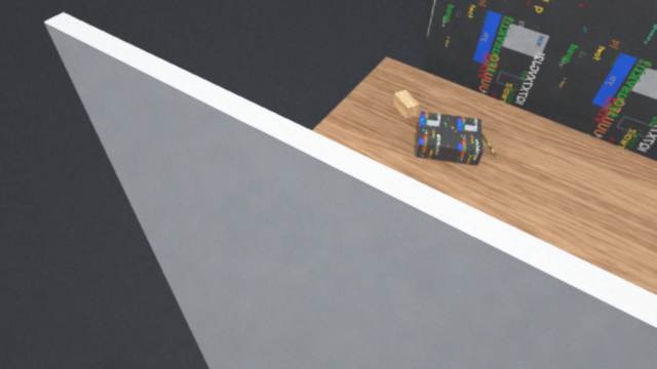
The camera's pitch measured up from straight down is 40°.
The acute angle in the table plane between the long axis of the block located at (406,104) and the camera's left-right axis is 64°.
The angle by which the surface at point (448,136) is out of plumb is 90°.
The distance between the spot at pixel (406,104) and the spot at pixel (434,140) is 13 cm.
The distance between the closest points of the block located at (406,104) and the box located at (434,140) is 3 cm.
